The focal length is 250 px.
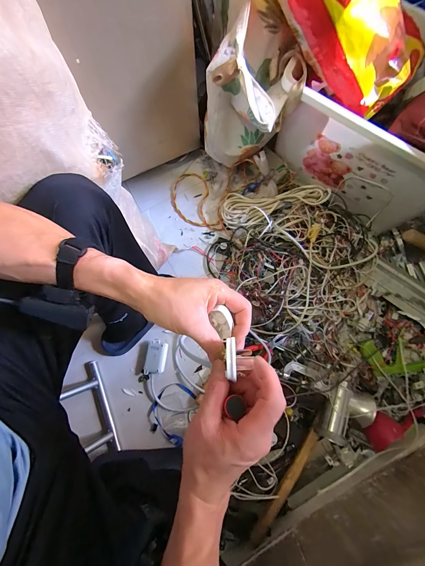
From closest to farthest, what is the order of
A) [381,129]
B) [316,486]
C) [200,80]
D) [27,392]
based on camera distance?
1. [27,392]
2. [381,129]
3. [316,486]
4. [200,80]

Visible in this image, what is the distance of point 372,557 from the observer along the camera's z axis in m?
0.39

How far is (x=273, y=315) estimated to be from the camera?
2.260 ft

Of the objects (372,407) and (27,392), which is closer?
(27,392)

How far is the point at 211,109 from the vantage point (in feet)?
2.02

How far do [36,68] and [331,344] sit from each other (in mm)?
785

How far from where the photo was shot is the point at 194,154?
0.84 metres

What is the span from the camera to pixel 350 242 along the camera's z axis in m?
0.72

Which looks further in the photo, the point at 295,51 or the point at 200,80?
the point at 200,80

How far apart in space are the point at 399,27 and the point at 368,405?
2.676ft

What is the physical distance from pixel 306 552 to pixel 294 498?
0.18 metres

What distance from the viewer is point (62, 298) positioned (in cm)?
27.9

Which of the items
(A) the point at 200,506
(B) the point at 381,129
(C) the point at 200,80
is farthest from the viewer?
(C) the point at 200,80

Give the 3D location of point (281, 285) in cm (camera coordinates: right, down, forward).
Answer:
(18.9, 0.8, 68.4)

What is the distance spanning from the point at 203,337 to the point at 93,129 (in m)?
0.42

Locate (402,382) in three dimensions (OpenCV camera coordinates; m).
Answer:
(0.492, 0.259, 0.648)

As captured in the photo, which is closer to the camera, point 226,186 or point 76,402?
point 76,402

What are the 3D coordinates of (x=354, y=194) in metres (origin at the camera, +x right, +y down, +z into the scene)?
(0.373, -0.232, 0.658)

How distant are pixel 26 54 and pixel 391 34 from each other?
65.4 centimetres

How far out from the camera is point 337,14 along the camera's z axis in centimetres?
45.0

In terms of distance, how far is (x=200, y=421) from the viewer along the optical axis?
24.6 cm

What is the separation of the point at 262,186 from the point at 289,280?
316mm

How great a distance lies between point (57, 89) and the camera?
12.30 inches
